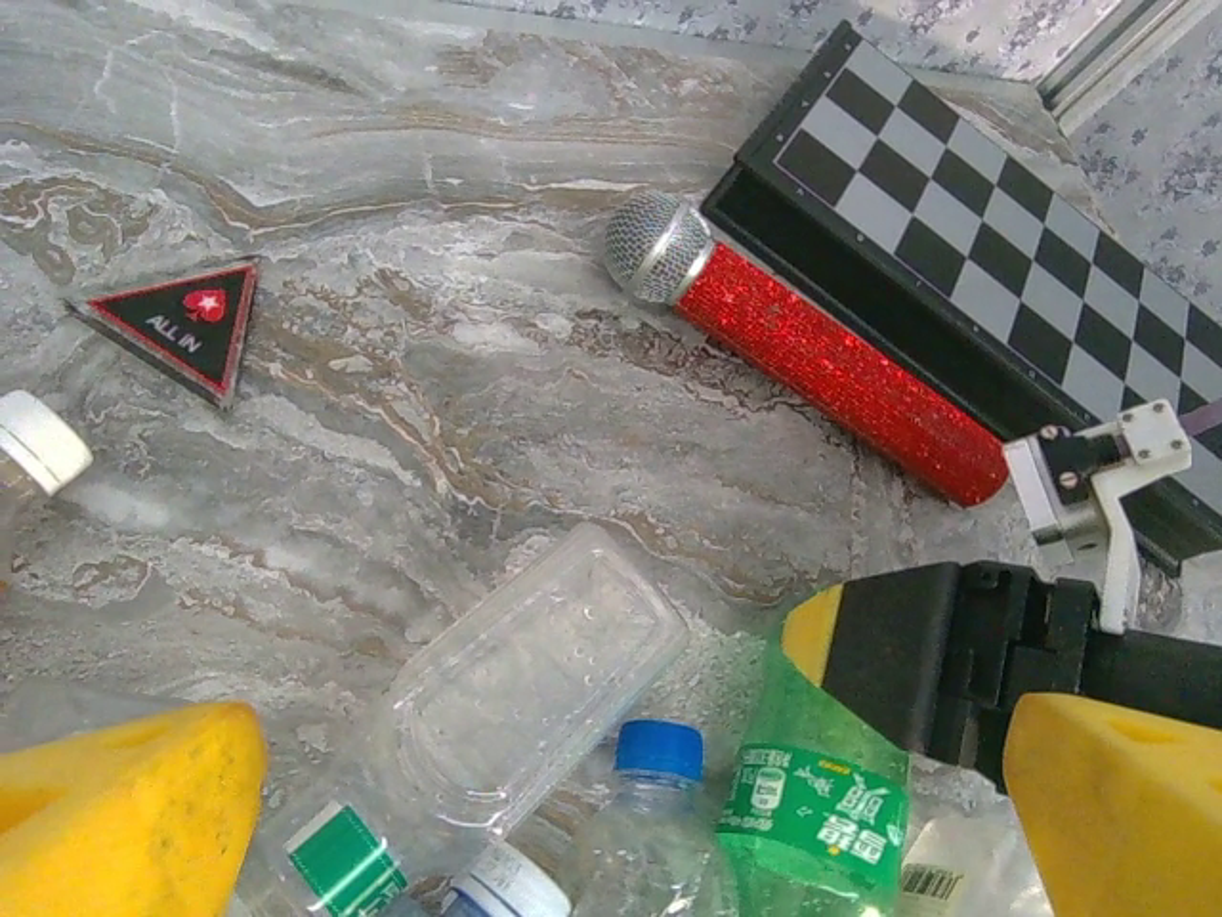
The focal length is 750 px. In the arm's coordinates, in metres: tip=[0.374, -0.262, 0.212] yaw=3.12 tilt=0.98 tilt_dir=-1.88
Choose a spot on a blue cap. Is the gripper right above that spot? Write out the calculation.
Blue cap: at (655, 746)
Going straight down, the gripper lands at: (443, 798)
Error right in the picture ≈ 0.073 m
Error up in the picture ≈ 0.019 m
Picture right, in the arm's axes = (cos(yaw), sin(yaw)) = (cos(3.12), sin(3.12)) = (-1.000, 0.022)
Picture up, in the arm's axes = (-sin(yaw), cos(yaw)) = (-0.022, -1.000)
Move = error right × picture right + error up × picture up = 0.073 × (-1.000, 0.022) + 0.019 × (-0.022, -1.000) = (-0.073, -0.017) m
Goal = tip + move = (0.374, -0.262) + (-0.073, -0.017) = (0.301, -0.279) m
Length of the move = √((-0.073)² + (-0.017)²) = 0.075 m
Lined up (within 0.02 m)? 0.075 ≥ 0.02, so no
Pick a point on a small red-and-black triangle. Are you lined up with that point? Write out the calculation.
Small red-and-black triangle: at (184, 325)
Going straight down, the gripper lands at: (443, 798)
Error right in the picture ≈ -0.107 m
Error up in the picture ≈ 0.161 m
Picture right, in the arm's axes = (cos(yaw), sin(yaw)) = (cos(3.12), sin(3.12)) = (-1.000, 0.022)
Picture up, in the arm's axes = (-sin(yaw), cos(yaw)) = (-0.022, -1.000)
Move = error right × picture right + error up × picture up = -0.107 × (-1.000, 0.022) + 0.161 × (-0.022, -1.000) = (0.103, -0.163) m
Goal = tip + move = (0.374, -0.262) + (0.103, -0.163) = (0.477, -0.425) m
Length of the move = √(0.103² + (-0.163)²) = 0.193 m
Lined up (within 0.02 m)? 0.193 ≥ 0.02, so no
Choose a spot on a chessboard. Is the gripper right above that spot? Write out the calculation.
Chessboard: at (974, 276)
Going straight down, the gripper lands at: (443, 798)
Error right in the picture ≈ 0.264 m
Error up in the picture ≈ 0.270 m
Picture right, in the arm's axes = (cos(yaw), sin(yaw)) = (cos(3.12), sin(3.12)) = (-1.000, 0.022)
Picture up, in the arm's axes = (-sin(yaw), cos(yaw)) = (-0.022, -1.000)
Move = error right × picture right + error up × picture up = 0.264 × (-1.000, 0.022) + 0.270 × (-0.022, -1.000) = (-0.270, -0.264) m
Goal = tip + move = (0.374, -0.262) + (-0.270, -0.264) = (0.104, -0.526) m
Length of the move = √((-0.270)² + (-0.264)²) = 0.378 m
Lined up (within 0.02 m)? 0.378 ≥ 0.02, so no
